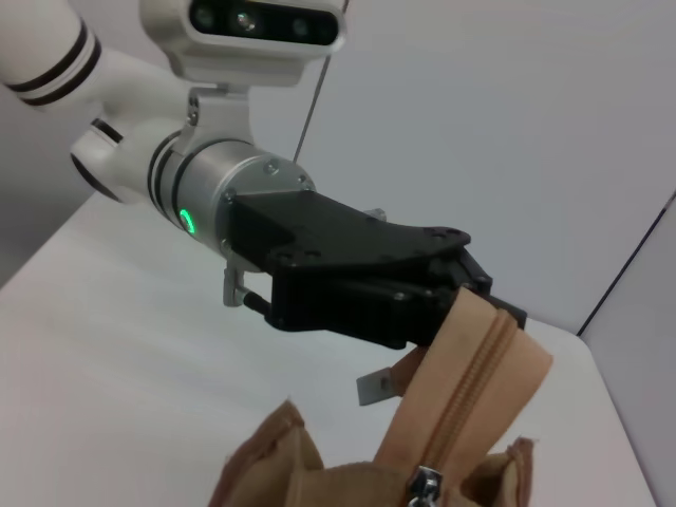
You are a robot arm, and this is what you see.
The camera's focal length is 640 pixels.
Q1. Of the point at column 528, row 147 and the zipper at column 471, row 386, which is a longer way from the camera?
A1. The point at column 528, row 147.

